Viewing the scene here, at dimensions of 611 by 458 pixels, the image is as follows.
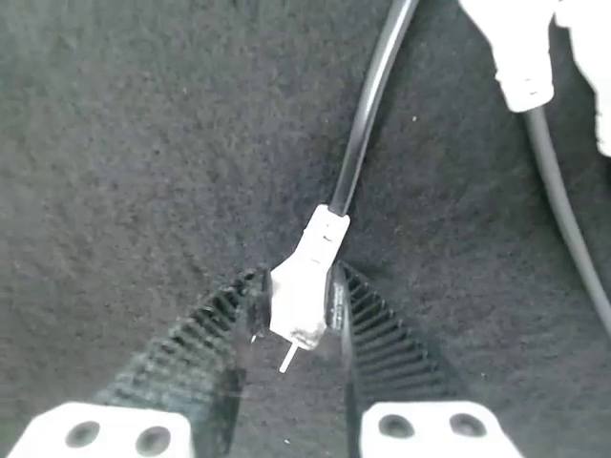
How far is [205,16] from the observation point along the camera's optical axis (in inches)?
3.63

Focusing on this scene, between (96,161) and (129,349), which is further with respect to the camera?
(129,349)

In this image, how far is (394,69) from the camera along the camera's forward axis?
9.6 cm

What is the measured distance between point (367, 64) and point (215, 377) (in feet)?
0.241

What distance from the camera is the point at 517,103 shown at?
9.8cm

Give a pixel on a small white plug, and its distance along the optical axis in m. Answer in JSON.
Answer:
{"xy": [306, 301], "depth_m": 0.121}

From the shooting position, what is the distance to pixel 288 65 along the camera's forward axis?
9.6cm

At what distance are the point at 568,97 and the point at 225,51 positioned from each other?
0.253 feet

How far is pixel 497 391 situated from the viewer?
14.5cm

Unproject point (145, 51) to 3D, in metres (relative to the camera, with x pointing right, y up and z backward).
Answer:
(-0.034, 0.038, -0.096)

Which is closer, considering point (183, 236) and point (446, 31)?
point (446, 31)

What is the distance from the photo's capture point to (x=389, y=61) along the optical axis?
9.5 cm

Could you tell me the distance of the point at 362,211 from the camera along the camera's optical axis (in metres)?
0.114

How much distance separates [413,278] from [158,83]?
8.4cm

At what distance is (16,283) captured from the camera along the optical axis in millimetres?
131

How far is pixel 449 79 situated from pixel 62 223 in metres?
0.106

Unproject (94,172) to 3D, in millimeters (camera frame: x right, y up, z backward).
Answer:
(-52, 13, -111)

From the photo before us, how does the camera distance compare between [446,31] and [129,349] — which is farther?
[129,349]
